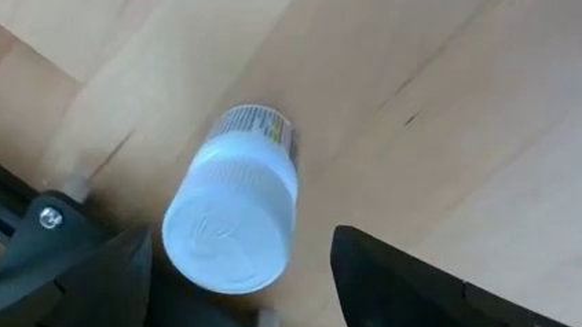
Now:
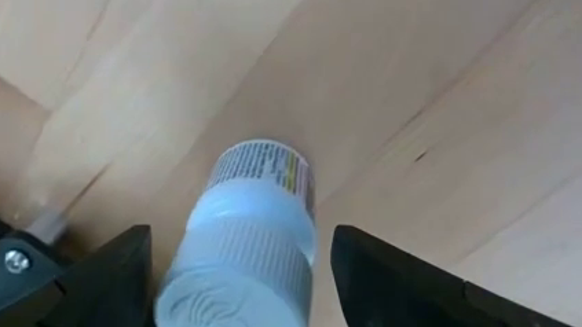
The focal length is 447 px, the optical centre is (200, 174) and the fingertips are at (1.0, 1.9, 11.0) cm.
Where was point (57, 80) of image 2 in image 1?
[87, 56]
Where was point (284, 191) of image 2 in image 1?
[270, 141]
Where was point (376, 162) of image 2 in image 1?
[367, 128]
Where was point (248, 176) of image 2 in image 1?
[240, 130]
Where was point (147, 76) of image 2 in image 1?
[164, 57]
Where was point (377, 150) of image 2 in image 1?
[368, 117]
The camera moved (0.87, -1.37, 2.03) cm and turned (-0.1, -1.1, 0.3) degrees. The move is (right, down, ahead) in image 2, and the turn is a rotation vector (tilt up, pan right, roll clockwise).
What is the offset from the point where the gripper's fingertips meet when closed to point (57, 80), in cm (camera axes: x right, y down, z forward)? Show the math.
Match in image 1: (87, 56)
Lens distortion: small
With the camera's turn undone = (87, 56) rotated by (0.1, 1.1, -0.3) degrees = (95, 56)
Disparity in x = 95 - 57 = 38 px
Pixels from centre = 95 - 200 = -105 px
Depth = (focal length * move right - pixels from centre * move ahead) / disparity = (447 * 0.87 - (-105) * 2.03) / 38 = (388.89 - (-213.15)) / 38 = 602.04 / 38 = 15.8 cm
Right of the camera = (x - centre x) * depth / focal length = (57 - 200) * 15.8 / 447 = -5.1 cm
Down from the camera = (y - centre y) * depth / focal length = (80 - 174) * 15.8 / 447 = -3.3 cm
Offset = (right, down, depth) - fingertips = (-5.1, -3.3, 15.8) - (1.0, 1.9, 11.0) = (-6.1, -5.2, 4.8) cm
Between the fingers? no
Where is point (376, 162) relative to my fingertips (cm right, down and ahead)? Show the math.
Match in image 1: (367, 128)
Lens distortion: small
With the camera's turn undone = (367, 128) rotated by (0.1, 1.1, -0.3) degrees = (377, 126)
Disparity in y = 126 - 162 = -36 px
Pixels from centre = 126 - 174 = -48 px
Depth = (focal length * move down - pixels from centre * move ahead) / disparity = (447 * (-1.37) - (-48) * 2.03) / (-36) = (-612.39 - (-97.44)) / (-36) = -514.95 / (-36) = 14.3 cm
Right of the camera = (x - centre x) * depth / focal length = (376 - 200) * 14.3 / 447 = 5.6 cm
Down from the camera = (y - centre y) * depth / focal length = (162 - 174) * 14.3 / 447 = -0.4 cm
Offset = (right, down, depth) - fingertips = (5.6, -0.4, 14.3) - (1.0, 1.9, 11.0) = (4.6, -2.3, 3.3) cm
Between the fingers? no
